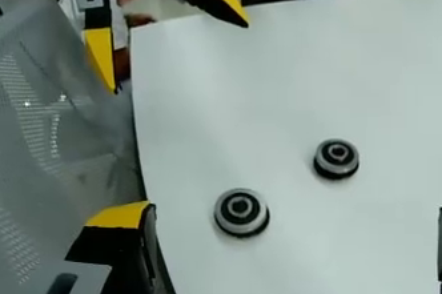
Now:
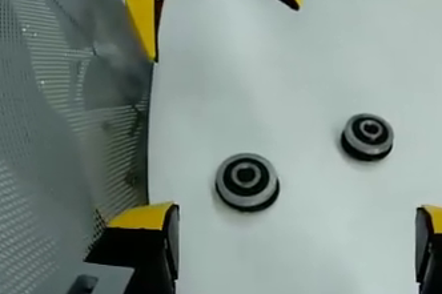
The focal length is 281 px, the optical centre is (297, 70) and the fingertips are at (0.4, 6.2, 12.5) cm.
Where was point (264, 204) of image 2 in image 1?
[258, 230]
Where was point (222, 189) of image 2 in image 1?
[221, 220]
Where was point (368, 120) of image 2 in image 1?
[334, 144]
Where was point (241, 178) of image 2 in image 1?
[236, 210]
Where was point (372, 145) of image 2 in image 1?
[341, 166]
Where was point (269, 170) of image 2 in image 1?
[259, 201]
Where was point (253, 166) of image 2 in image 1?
[245, 199]
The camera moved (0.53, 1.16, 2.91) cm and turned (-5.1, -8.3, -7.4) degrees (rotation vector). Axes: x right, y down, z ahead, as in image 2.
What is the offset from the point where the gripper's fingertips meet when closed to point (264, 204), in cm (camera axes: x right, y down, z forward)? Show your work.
Same point in image 1: (258, 230)
Lens distortion: too large to triangulate
Depth by eye ≈ 17.0 cm
Right of the camera ≈ -2.2 cm
Down from the camera ≈ 8.8 cm
Offset = (right, down, depth) − fingertips = (-2.2, 8.8, 17.0) − (0.4, 6.2, 12.5) = (-2.6, 2.6, 4.5) cm
Between the fingers? no
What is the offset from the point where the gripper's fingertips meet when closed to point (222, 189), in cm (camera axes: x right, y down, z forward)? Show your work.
Same point in image 1: (221, 220)
Lens distortion: too large to triangulate
Depth by eye ≈ 17.0 cm
Right of the camera ≈ -4.9 cm
Down from the camera ≈ 7.9 cm
Offset = (right, down, depth) − fingertips = (-4.9, 7.9, 17.0) − (0.4, 6.2, 12.5) = (-5.3, 1.7, 4.5) cm
Between the fingers? no
